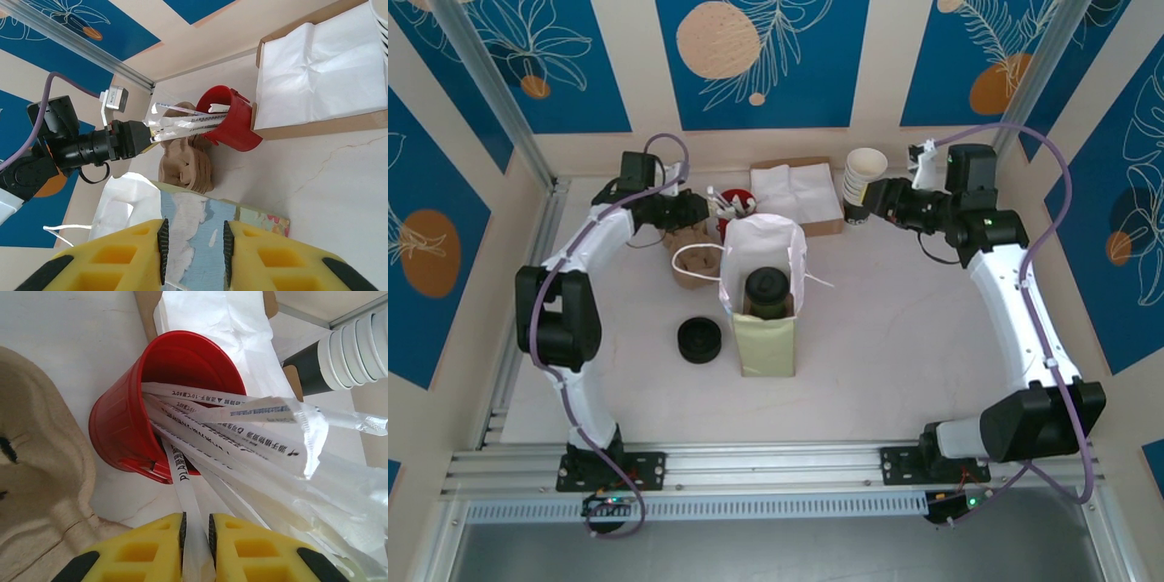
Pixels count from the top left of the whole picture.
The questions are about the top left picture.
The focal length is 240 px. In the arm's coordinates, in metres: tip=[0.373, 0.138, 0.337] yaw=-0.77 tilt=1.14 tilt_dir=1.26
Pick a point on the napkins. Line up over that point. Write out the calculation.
Napkins: pixel (315, 73)
Where the gripper would land: (371, 259)
Gap right in the picture ≈ 0.011 m (measured parallel to the ground, though from here the point appears left of the landing spot)
Gap up in the picture ≈ 0.274 m
Picture right, in the arm's axes = (cos(yaw), sin(yaw)) = (cos(-0.77), sin(-0.77)) = (0.718, -0.696)
Picture up, in the arm's axes = (-sin(yaw), cos(yaw)) = (0.696, 0.718)
Move = gap right × picture right + gap up × picture up = 0.011 × (0.718, -0.696) + 0.274 × (0.696, 0.718) = (0.199, 0.189) m
New position = tip + move = (0.373, 0.138) + (0.199, 0.189) = (0.572, 0.327) m
Distance to move = √(0.199² + 0.189²) = 0.274 m
Lined up to begin with (within 0.02 m)? 0.274 ≥ 0.02, so no
